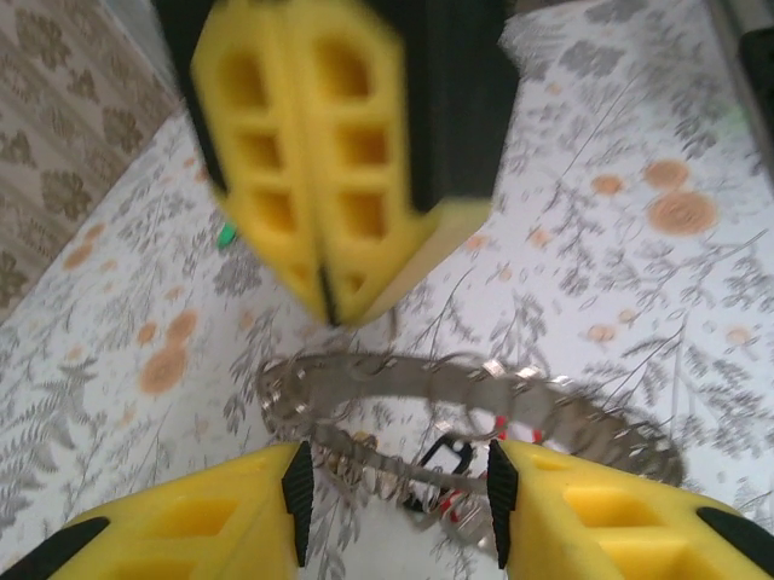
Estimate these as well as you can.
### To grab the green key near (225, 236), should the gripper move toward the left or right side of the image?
left

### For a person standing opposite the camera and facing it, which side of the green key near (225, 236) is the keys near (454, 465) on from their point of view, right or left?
left

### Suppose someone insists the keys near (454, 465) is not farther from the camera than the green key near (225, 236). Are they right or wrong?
right

